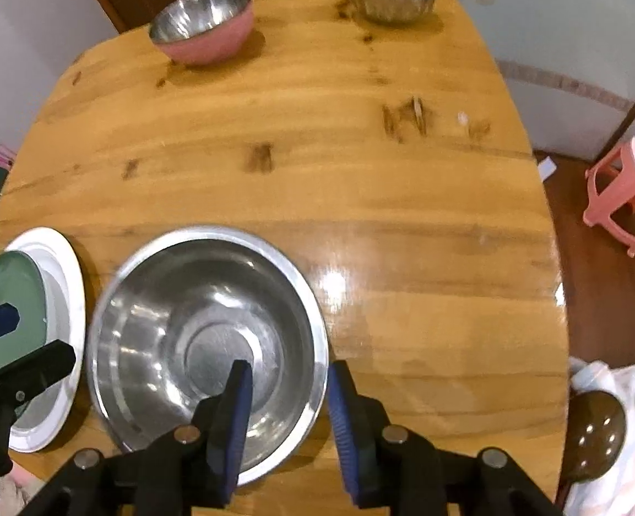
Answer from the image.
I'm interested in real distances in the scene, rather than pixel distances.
For the log: distance between the point at (63, 387) and the point at (199, 81)?
=> around 33.4 centimetres
I'd like the distance from the camera to the point at (232, 141).
=> around 28.1 centimetres
does the point at (391, 472) sit further than 12 centimetres away from the lens
=> no
What is the distance between the camera and the point at (63, 387)?
=> around 19.7 centimetres
If you stretched a string from the point at (105, 479) straight to the point at (103, 408), how long would it be?
=> around 13.5 centimetres
Seen from the camera, which is farther off, the point at (105, 479) or the point at (199, 81)?
=> the point at (199, 81)
How far does the point at (103, 408) lie from the point of view of this shot?
=> around 15.9 centimetres
Any idea how far the point at (232, 141) is from the point at (82, 159)?
=> around 19.7 centimetres
